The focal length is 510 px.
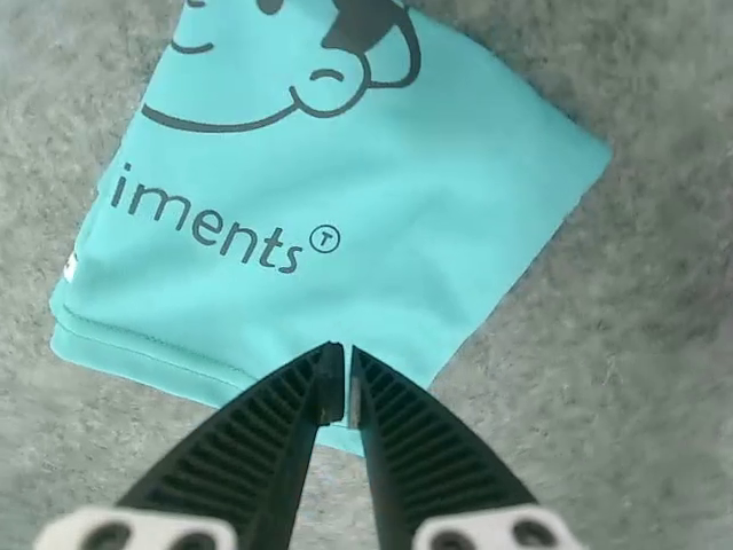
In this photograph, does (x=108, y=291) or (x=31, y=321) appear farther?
(x=31, y=321)

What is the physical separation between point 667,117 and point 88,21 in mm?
210

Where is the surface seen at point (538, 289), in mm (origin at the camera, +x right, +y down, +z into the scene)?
(65, 6, 209)

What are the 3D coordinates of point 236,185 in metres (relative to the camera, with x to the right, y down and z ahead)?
(-0.053, -0.034, 0.195)

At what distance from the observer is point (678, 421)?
8.81 inches

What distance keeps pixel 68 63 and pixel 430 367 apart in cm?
18.3

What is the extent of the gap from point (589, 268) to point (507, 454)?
3.66 inches

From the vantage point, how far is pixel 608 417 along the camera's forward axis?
226 millimetres

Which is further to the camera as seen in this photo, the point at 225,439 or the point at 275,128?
the point at 275,128

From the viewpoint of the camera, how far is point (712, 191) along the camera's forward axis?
19.1cm

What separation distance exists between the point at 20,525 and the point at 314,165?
255 millimetres

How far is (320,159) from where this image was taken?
19.1 cm

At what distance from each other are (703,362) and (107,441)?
10.69 inches

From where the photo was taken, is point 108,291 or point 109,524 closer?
point 109,524

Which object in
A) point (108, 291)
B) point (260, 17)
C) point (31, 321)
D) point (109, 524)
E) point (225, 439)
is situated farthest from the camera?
point (31, 321)

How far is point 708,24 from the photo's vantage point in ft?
0.57

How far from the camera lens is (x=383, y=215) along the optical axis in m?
0.20

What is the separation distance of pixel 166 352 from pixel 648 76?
209 millimetres

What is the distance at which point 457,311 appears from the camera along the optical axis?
0.689ft

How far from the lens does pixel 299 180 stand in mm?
194

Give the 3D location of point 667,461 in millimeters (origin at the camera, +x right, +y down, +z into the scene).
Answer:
(129, 82, 230)

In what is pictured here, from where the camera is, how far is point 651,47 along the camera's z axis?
0.18 metres

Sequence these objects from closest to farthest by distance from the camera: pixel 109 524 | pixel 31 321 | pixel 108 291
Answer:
pixel 109 524 < pixel 108 291 < pixel 31 321
